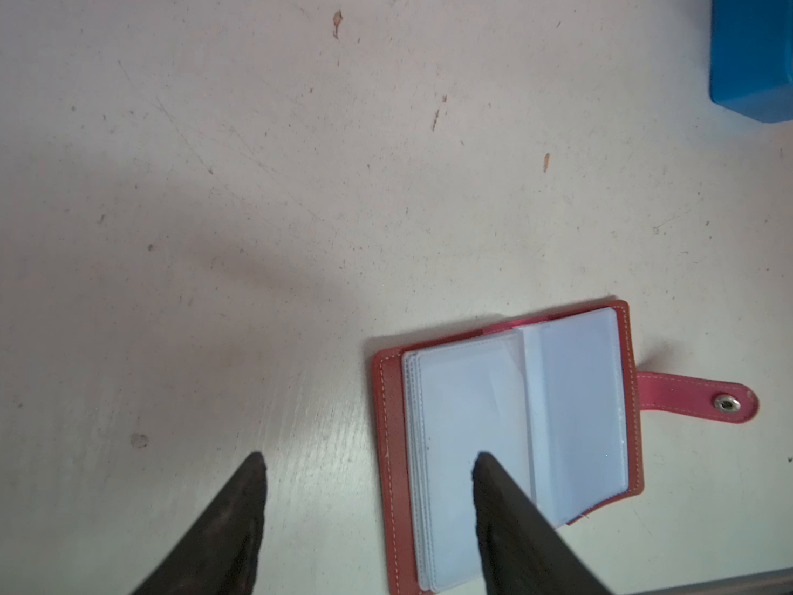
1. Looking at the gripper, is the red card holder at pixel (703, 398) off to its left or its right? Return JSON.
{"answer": "right"}
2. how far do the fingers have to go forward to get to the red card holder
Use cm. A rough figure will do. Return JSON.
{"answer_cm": 8}
